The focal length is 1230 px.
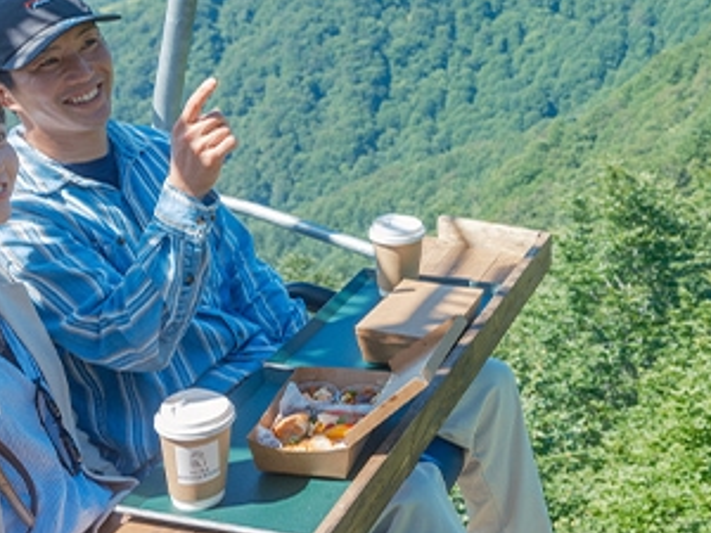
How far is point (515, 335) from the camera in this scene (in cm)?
2757

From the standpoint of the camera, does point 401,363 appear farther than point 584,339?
No

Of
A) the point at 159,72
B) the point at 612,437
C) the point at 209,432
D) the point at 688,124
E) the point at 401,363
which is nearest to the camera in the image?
the point at 209,432

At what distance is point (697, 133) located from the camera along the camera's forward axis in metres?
49.8

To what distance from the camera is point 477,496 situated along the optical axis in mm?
3080

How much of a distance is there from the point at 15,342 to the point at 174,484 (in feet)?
2.14

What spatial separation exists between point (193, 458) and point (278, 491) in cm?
15

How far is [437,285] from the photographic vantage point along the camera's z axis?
272 cm

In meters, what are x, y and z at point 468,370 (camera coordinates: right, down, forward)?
(0.23, 0.21, 2.50)

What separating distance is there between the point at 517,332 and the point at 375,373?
2477cm

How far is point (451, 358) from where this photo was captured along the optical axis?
2.44 metres

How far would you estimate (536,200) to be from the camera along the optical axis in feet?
194

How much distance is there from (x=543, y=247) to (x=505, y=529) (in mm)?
732

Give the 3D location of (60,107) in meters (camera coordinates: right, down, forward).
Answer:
(-0.64, -0.35, 2.79)

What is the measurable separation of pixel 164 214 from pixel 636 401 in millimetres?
21819

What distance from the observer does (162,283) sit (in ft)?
8.11

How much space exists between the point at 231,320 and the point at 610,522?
465 inches

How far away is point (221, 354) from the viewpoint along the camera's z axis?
297 centimetres

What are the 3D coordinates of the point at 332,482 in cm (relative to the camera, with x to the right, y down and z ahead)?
(-4, 36, 203)

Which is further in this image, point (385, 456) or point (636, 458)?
point (636, 458)

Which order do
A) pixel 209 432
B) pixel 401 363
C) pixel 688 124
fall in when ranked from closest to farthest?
pixel 209 432 < pixel 401 363 < pixel 688 124

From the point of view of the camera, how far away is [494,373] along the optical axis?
297 centimetres
